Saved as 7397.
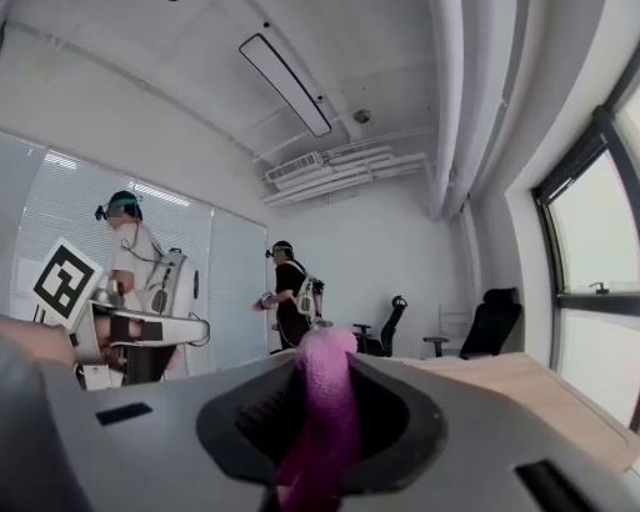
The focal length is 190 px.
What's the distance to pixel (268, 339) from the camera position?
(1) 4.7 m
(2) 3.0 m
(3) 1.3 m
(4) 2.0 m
2
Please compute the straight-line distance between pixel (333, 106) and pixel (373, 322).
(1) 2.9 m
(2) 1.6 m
1
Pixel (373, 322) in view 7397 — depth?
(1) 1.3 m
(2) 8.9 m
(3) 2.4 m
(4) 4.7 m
3
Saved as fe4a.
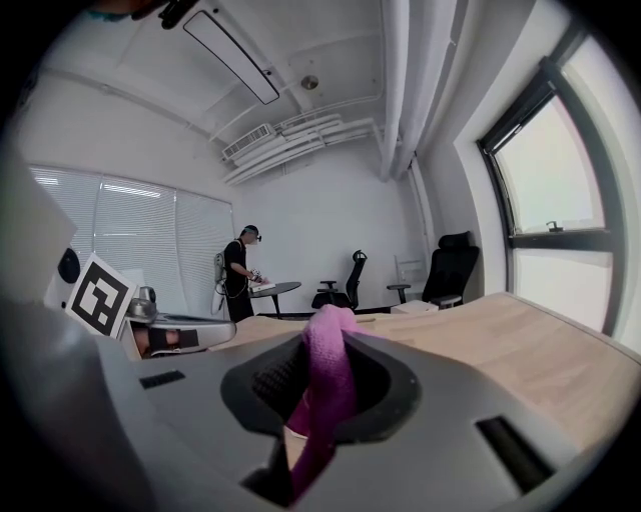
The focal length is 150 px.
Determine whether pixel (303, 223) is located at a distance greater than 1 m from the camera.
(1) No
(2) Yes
2
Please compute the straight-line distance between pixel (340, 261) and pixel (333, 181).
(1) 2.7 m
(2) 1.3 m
2
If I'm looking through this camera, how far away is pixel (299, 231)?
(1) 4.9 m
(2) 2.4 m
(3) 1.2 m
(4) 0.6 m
2
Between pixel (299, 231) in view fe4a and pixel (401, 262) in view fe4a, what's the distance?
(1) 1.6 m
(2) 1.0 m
1
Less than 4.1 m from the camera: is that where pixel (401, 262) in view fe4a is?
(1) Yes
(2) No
1
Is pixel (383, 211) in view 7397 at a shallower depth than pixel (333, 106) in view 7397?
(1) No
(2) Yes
1
